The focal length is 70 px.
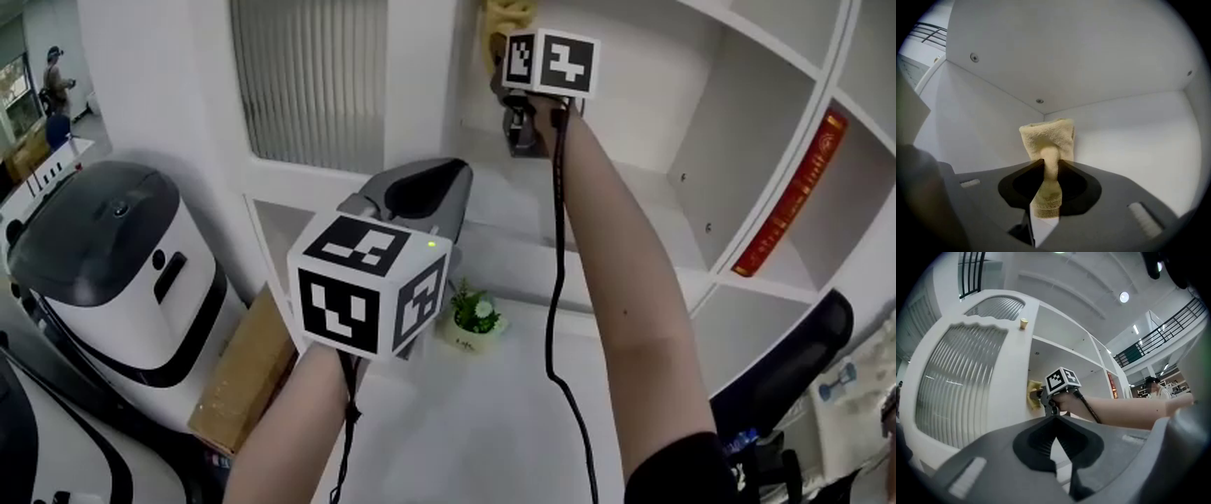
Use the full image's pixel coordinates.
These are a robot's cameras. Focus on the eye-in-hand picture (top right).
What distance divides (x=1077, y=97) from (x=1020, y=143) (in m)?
0.14

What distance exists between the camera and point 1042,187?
0.10m

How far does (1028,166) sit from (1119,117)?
15.7 cm

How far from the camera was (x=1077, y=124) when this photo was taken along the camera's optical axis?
14.6 cm

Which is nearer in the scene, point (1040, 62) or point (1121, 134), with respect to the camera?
point (1040, 62)

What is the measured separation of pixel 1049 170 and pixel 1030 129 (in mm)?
65

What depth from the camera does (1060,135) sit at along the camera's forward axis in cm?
9.6

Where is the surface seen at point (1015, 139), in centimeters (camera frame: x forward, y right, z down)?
(13.0, -7.1, 2.8)

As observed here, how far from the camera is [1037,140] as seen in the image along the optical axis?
0.323 feet

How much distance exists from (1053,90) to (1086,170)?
4.58 inches

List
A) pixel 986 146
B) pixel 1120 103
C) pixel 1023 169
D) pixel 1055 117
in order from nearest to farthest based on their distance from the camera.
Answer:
pixel 1023 169 < pixel 986 146 < pixel 1120 103 < pixel 1055 117

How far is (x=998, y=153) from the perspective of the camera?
99 millimetres

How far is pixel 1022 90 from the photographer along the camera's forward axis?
11.2 centimetres

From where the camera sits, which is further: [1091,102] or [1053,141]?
[1091,102]

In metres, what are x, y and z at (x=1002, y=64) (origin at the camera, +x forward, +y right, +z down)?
(0.065, -0.062, -0.074)

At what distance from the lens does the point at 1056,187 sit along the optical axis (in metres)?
0.10

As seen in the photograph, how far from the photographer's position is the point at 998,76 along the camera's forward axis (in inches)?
3.24
